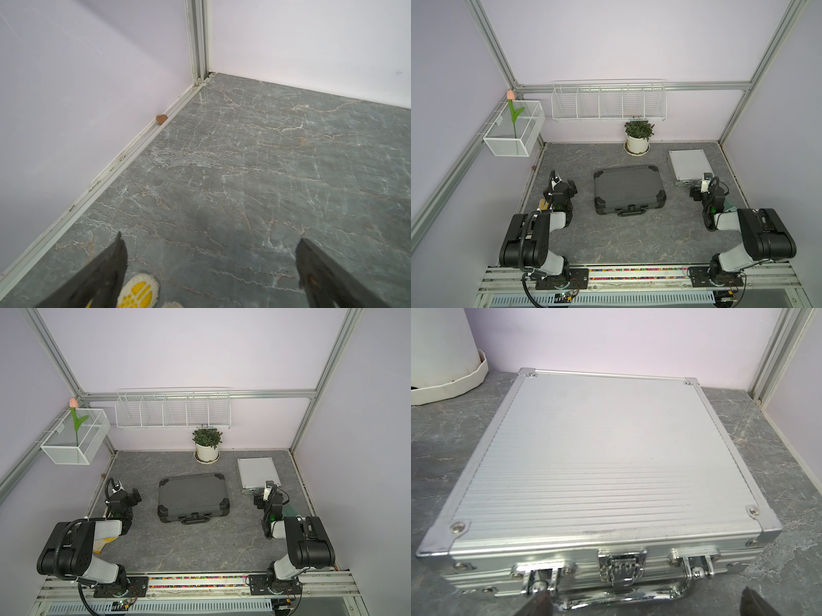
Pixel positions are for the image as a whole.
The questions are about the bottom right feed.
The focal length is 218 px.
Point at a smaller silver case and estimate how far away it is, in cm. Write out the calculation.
Location: (601, 466)
Endpoints: (455, 483), (767, 503)
Span in the image = sqrt((767 - 455)^2 + (503 - 483)^2) = 313 px
Real span ≈ 20.8 cm
Distance from the camera = focal length * real span / span in the image = 218 * 20.8 / 313 = 14.5 cm
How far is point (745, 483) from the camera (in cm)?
16.5
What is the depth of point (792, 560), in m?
0.196
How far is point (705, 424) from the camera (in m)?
0.212
